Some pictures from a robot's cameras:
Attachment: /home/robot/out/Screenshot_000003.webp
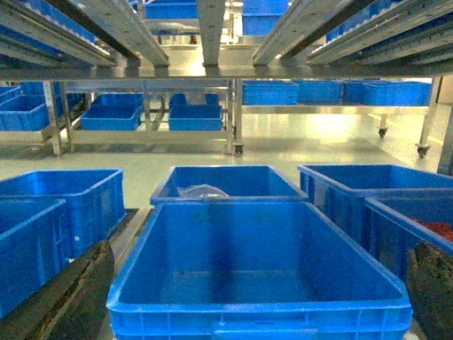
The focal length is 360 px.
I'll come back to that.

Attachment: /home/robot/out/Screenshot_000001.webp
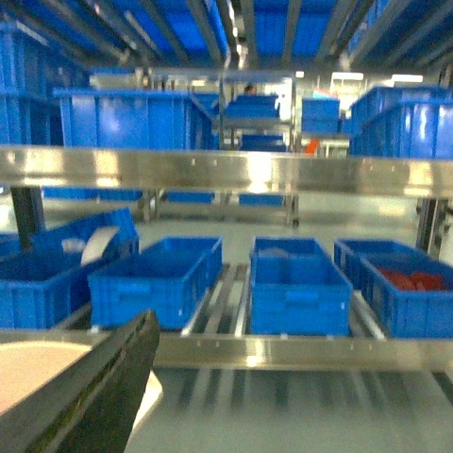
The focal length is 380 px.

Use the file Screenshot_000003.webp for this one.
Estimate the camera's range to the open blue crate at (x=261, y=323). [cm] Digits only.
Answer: 34.6
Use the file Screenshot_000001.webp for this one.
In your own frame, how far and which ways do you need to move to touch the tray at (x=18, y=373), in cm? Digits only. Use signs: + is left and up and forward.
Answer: [23.3, -20.2, 14.5]
